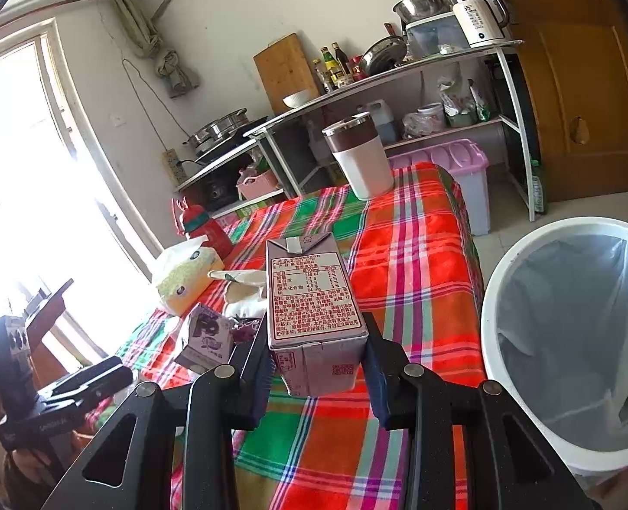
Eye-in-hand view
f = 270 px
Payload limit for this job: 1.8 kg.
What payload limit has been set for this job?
The payload limit is 1.8 kg.
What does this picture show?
A black gripper holds a carton with red printing above a table with a plaid cloth, in a room with shelves of kitchenware and a large white bin.
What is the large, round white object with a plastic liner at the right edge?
A trash bin
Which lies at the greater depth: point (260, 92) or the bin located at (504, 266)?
point (260, 92)
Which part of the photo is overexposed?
The window area on the left
